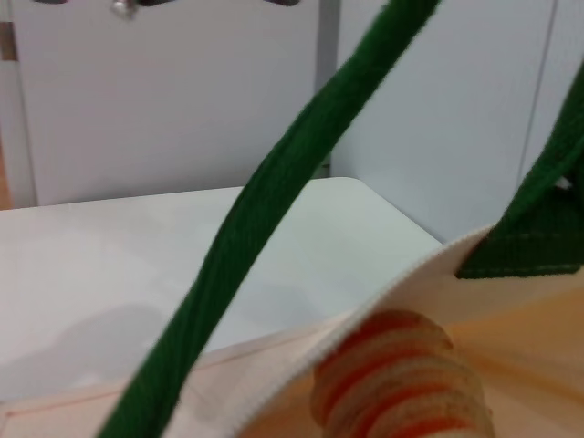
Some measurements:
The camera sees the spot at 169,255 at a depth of 0.65m.
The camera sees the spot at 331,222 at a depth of 0.75m.
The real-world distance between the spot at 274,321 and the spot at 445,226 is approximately 0.31m.
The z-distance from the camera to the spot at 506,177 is 0.63m.
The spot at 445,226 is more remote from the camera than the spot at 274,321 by 0.19m.
